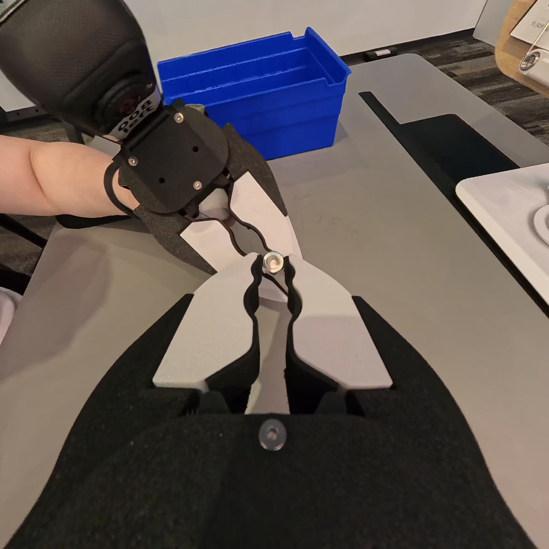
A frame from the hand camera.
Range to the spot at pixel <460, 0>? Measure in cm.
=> About 210.1 cm.
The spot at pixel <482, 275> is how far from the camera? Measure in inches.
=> About 9.7 in.
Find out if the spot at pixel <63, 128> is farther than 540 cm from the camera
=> No.
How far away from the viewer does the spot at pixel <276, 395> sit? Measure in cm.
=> About 21.1 cm.
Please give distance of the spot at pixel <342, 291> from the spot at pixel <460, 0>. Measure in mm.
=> About 3619 mm.
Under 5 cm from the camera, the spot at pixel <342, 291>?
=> No.
